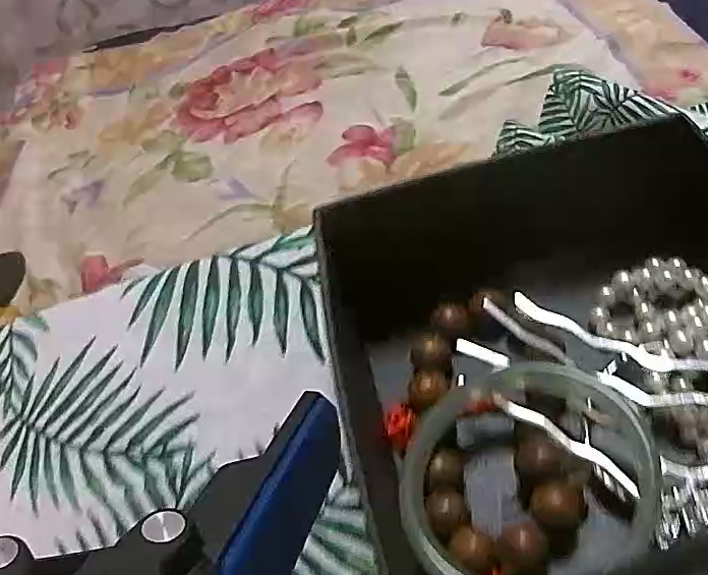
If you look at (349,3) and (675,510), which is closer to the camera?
(675,510)

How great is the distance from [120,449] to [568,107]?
1.767 feet

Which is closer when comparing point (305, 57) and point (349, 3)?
point (305, 57)

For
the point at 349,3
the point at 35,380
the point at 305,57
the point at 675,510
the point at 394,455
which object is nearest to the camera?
the point at 675,510

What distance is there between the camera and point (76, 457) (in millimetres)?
230

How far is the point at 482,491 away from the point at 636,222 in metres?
0.108

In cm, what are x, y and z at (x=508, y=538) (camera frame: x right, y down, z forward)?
(3.7, 6.7, 15.3)

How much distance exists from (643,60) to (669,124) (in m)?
0.743

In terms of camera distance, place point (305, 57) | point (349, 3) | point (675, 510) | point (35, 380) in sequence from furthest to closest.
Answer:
point (349, 3) > point (305, 57) > point (35, 380) > point (675, 510)

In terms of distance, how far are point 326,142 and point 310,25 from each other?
0.402 meters

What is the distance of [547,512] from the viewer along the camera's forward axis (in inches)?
5.95

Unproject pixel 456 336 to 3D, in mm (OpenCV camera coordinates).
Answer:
(34, 16, 206)

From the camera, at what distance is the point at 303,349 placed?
0.235m

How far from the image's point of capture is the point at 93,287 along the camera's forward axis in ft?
2.406

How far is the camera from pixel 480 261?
0.208 metres

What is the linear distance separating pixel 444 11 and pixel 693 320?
0.989 meters

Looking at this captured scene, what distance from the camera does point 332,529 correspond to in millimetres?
187

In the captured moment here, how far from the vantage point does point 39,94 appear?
115.3 centimetres

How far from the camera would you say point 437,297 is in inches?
8.47

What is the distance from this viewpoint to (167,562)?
7.7cm

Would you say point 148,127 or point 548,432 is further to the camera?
point 148,127

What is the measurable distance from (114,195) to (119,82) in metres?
0.388

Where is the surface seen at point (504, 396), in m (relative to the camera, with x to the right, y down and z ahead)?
(0.043, 0.032, 0.177)
